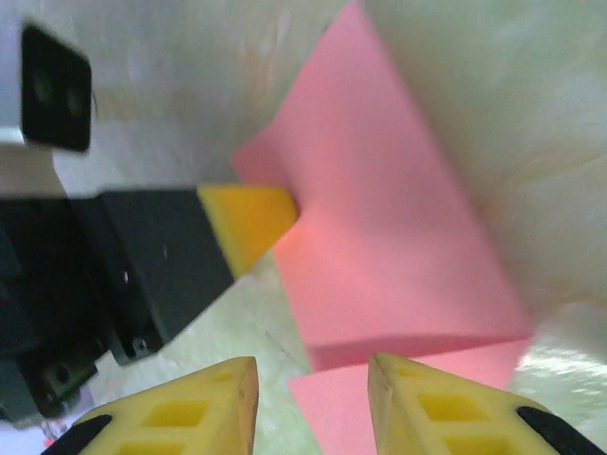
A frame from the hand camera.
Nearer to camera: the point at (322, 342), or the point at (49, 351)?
The point at (49, 351), it seems.

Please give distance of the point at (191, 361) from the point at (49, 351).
Close to 16.9 cm.

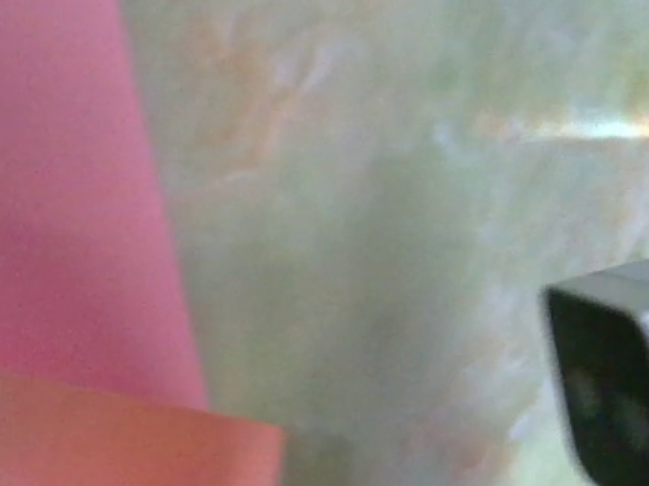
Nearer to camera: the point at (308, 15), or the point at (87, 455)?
The point at (87, 455), it seems.

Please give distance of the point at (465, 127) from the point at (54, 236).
Close to 11.7 cm.

